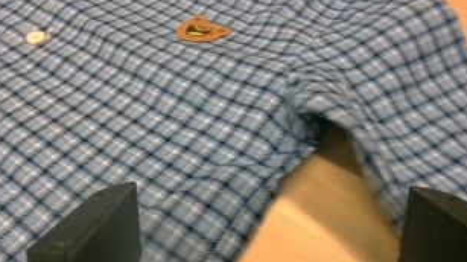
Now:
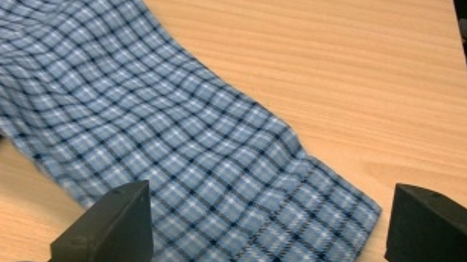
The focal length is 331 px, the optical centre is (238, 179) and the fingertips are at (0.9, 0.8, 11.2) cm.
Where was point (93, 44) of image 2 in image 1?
[404, 69]
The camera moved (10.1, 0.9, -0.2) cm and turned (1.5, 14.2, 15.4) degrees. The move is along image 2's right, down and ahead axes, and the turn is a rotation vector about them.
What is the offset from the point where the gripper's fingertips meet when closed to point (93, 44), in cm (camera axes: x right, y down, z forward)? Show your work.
In image 1: (404, 69)
Lens distortion: small
Corrected for the turn = (404, 69) rotated by (-1.5, -14.2, -15.4) degrees = (281, 60)
Disparity in x = 281 - 93 = 188 px
Pixels from centre = 281 - 238 = 43 px
Depth = (focal length * move right - pixels from centre * move ahead) / disparity = (331 * 10.1 - 43 * (-0.2)) / 188 = (3343.1 - (-8.6)) / 188 = 3351.7 / 188 = 17.8 cm
Right of the camera = (x - centre x) * depth / focal length = (93 - 238) * 17.8 / 331 = -7.8 cm
Down from the camera = (y - centre y) * depth / focal length = (44 - 179) * 17.8 / 331 = -7.3 cm
Offset = (right, down, depth) - fingertips = (-7.8, -7.3, 17.8) - (0.9, 0.8, 11.2) = (-8.7, -8.1, 6.6) cm
Is that point where the fingertips would close? no
